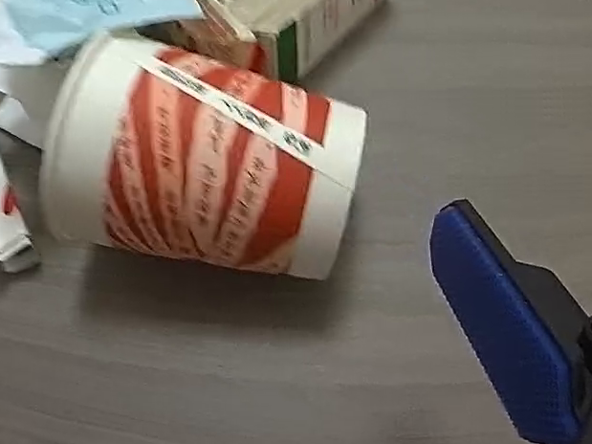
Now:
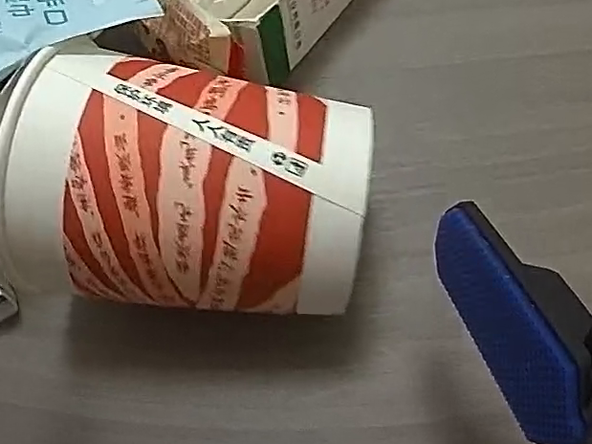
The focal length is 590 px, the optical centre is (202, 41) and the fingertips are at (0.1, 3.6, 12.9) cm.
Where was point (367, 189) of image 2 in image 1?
[357, 174]
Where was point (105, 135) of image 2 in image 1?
[150, 105]
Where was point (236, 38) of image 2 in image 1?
[259, 43]
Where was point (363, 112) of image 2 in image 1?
[359, 113]
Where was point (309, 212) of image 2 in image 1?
[310, 184]
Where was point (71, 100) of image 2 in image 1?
[124, 75]
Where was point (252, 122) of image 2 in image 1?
[269, 108]
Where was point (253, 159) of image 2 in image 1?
[270, 136]
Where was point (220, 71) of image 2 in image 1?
[243, 67]
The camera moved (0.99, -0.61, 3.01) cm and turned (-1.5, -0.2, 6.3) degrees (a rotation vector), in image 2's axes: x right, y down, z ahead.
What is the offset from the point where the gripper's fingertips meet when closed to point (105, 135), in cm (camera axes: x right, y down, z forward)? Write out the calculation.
Same point in image 1: (150, 105)
Lens distortion: small
Corrected for the turn = (150, 105) rotated by (1.5, 0.2, -6.3) degrees = (159, 95)
Disparity in x = 159 − 105 = 54 px
Pixels from centre = 159 − 202 = -43 px
Depth = (focal length × move right − pixels from centre × move ahead) ÷ disparity = (590 × 0.99 − (-43) × 3.01) ÷ 54 = (584.1 − (-129.43)) ÷ 54 = 713.53 ÷ 54 = 13.2 cm
Right of the camera = (x − centre x) × depth ÷ focal length = (105 − 202) × 13.2 ÷ 590 = -2.2 cm
Down from the camera = (y − centre y) × depth ÷ focal length = (135 − 41) × 13.2 ÷ 590 = 2.1 cm
From the fingertips = (right, down, depth) − fingertips = (-2.2, 2.1, 13.2) − (0.1, 3.6, 12.9) = (-2.3, -1.5, 0.3) cm
Is that point where the fingertips would close? maybe
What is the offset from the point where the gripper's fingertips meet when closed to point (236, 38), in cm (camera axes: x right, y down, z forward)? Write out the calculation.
Same point in image 1: (259, 43)
Lens distortion: small
Corrected for the turn = (259, 43) rotated by (1.5, 0.2, -6.3) degrees = (260, 21)
Disparity in x = 260 − 236 = 24 px
Pixels from centre = 260 − 202 = 58 px
Depth = (focal length × move right − pixels from centre × move ahead) ÷ disparity = (590 × 0.99 − 58 × 3.01) ÷ 24 = (584.1 − 174.58) ÷ 24 = 409.52 ÷ 24 = 17.1 cm
Right of the camera = (x − centre x) × depth ÷ focal length = (236 − 202) × 17.1 ÷ 590 = 1.0 cm
Down from the camera = (y − centre y) × depth ÷ focal length = (38 − 41) × 17.1 ÷ 590 = -0.1 cm
From the fingertips = (right, down, depth) − fingertips = (1.0, -0.1, 17.1) − (0.1, 3.6, 12.9) = (0.9, -3.7, 4.2) cm
Is that point where the fingertips would close? no
